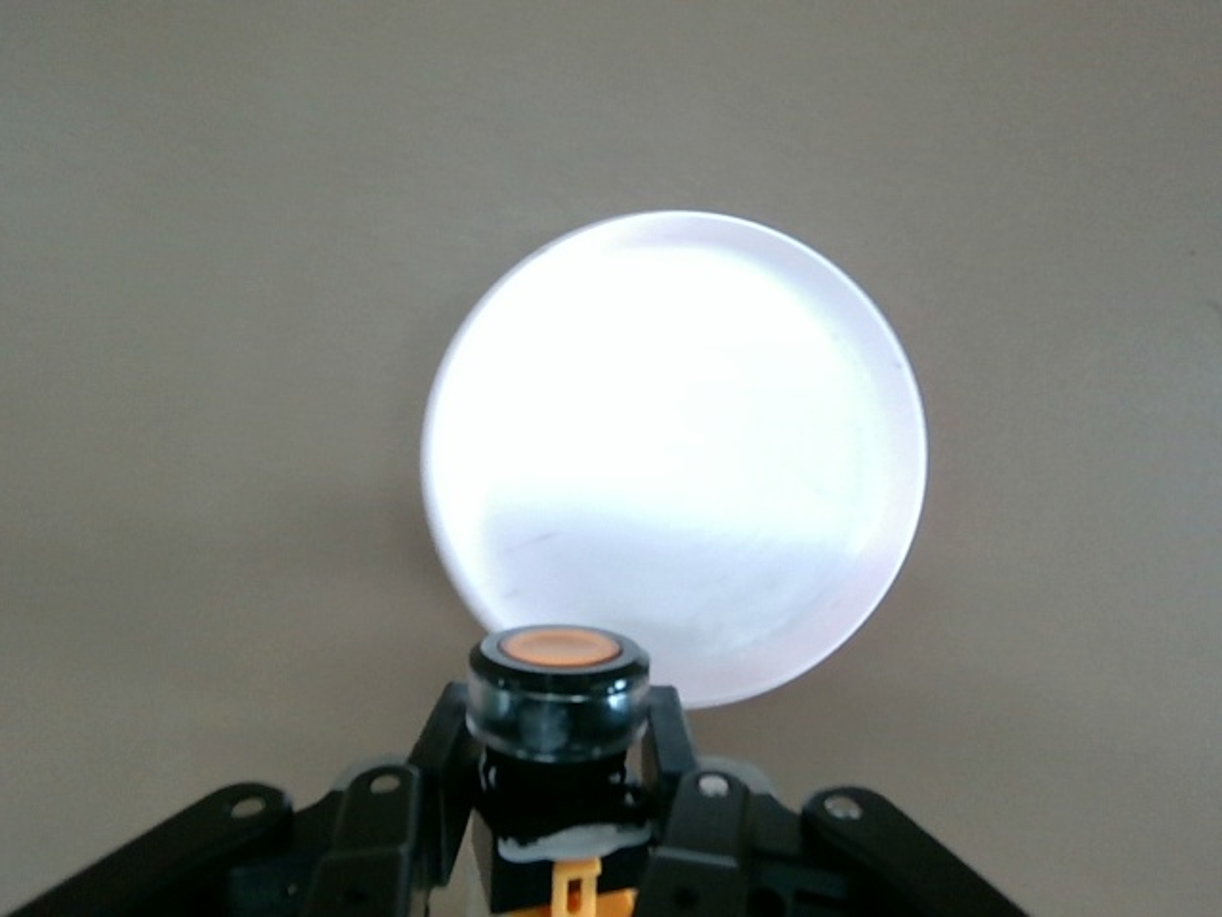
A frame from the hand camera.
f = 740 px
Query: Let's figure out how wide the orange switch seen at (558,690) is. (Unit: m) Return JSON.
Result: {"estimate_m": 0.030}
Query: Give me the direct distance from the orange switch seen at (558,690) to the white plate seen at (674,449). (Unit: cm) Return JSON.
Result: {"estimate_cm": 17.6}
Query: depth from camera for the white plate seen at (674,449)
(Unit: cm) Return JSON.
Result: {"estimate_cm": 29.1}
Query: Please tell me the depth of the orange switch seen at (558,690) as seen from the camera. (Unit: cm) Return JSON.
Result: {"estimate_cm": 12.3}
